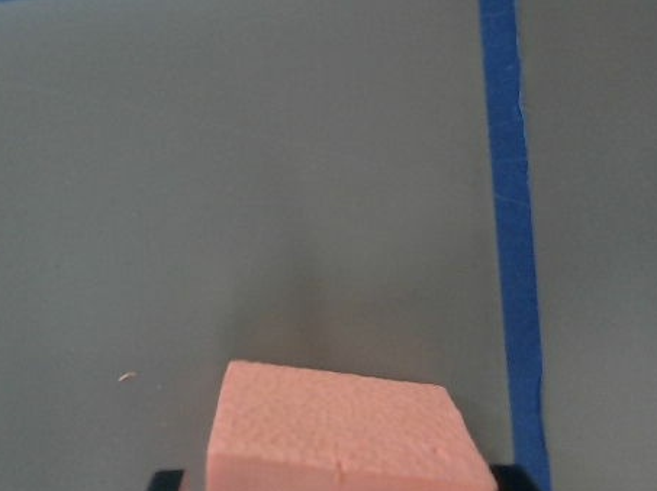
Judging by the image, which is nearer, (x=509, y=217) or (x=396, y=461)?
(x=396, y=461)

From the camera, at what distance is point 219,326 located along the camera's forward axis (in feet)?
0.610

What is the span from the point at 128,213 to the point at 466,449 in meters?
0.106

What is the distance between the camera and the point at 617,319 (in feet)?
0.623

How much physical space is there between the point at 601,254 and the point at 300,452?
0.341ft

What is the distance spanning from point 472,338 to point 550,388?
2.6cm

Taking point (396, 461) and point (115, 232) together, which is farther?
point (115, 232)

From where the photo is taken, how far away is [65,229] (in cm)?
18.2

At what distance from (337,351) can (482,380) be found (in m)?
0.041

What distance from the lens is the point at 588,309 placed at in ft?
0.621

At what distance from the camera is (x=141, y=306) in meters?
0.185

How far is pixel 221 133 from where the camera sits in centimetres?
18.1

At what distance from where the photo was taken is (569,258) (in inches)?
7.39

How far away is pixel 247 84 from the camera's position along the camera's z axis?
0.180 meters

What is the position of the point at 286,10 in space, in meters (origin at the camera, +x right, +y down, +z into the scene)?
(-0.011, -0.062, 0.178)

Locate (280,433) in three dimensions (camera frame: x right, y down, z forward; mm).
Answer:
(-10, 39, 140)

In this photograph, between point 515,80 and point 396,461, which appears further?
point 515,80

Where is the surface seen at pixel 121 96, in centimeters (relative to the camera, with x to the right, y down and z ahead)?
(-5.6, -4.0, 17.9)

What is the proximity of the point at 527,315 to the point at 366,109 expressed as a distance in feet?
0.235

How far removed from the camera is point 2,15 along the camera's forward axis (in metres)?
0.175

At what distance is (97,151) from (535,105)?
0.118m
